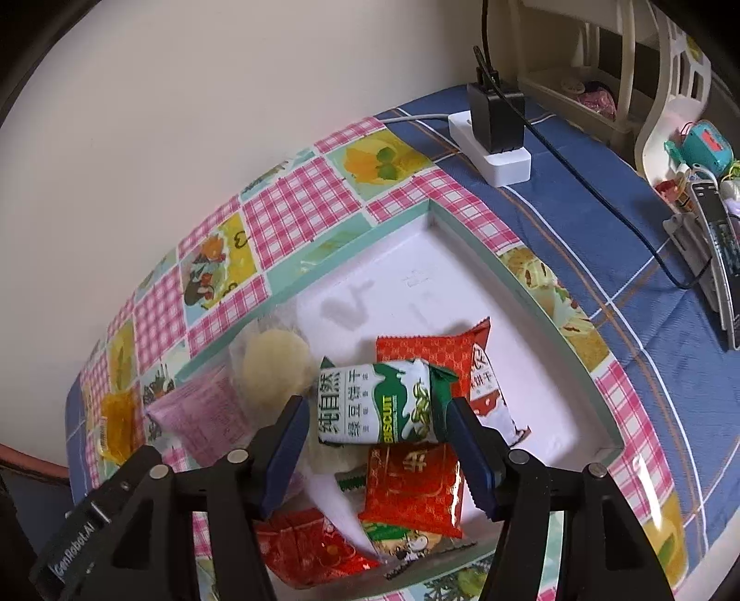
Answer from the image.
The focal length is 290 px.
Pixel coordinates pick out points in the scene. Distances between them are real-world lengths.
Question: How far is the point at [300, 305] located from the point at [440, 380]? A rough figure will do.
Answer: 14 centimeters

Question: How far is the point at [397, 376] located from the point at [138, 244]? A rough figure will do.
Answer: 43 centimeters

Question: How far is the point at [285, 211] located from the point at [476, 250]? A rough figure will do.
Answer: 22 centimeters

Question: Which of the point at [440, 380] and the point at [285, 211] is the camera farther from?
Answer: The point at [285, 211]

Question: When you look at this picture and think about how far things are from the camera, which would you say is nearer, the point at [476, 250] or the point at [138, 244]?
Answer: The point at [476, 250]

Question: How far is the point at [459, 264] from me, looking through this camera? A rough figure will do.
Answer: 21 centimeters

